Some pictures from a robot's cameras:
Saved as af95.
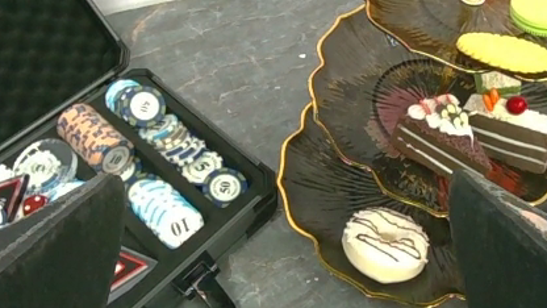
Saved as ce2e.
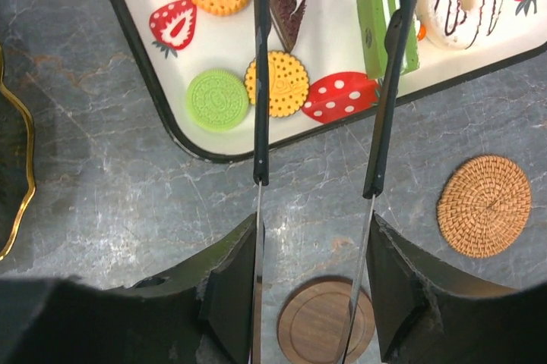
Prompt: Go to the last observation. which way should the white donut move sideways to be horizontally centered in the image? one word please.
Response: left

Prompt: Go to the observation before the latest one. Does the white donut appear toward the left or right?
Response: right

